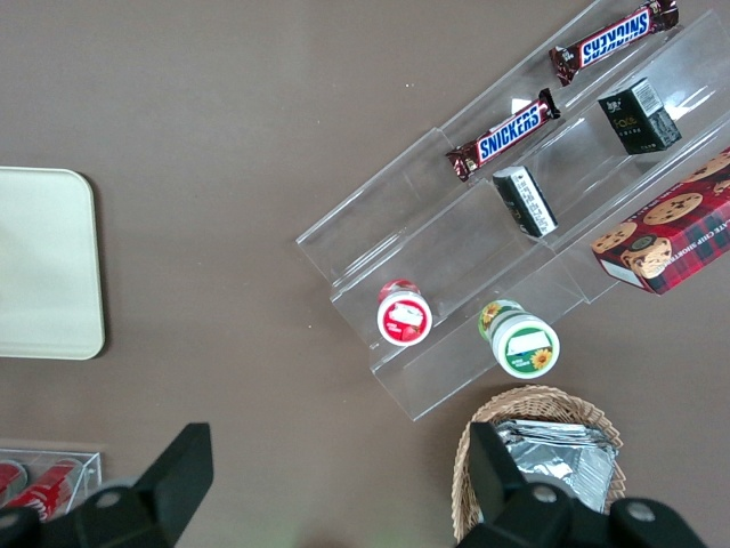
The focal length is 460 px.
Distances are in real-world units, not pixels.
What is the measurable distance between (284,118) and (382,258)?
0.215 meters

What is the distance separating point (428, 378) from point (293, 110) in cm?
37.3

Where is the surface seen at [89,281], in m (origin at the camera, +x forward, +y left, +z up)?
(0.606, 0.376, -0.014)

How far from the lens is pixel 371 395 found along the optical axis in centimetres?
63.9

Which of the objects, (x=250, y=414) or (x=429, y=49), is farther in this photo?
(x=250, y=414)

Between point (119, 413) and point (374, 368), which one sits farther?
point (119, 413)

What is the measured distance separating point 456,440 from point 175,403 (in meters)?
0.405

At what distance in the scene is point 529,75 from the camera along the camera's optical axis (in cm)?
55.3

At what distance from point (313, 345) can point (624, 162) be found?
1.540 feet

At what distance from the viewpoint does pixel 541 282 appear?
50.8 centimetres

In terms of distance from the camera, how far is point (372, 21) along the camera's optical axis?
1.783ft

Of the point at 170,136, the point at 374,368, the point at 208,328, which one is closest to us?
the point at 374,368

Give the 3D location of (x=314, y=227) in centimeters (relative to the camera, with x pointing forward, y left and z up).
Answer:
(59.0, 7.5, 5.6)

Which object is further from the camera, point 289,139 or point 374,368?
point 289,139

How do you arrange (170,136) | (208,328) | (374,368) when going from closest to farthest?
(374,368), (170,136), (208,328)

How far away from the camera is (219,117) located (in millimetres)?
566

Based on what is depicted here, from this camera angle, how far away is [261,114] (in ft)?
1.856

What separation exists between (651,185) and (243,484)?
68.3 cm

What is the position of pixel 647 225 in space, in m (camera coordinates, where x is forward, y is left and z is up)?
(0.387, -0.234, 0.038)

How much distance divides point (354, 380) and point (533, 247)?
0.300 meters

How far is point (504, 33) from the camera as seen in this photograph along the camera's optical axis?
1.800ft

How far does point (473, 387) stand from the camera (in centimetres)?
64.2

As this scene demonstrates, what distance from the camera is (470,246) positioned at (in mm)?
601
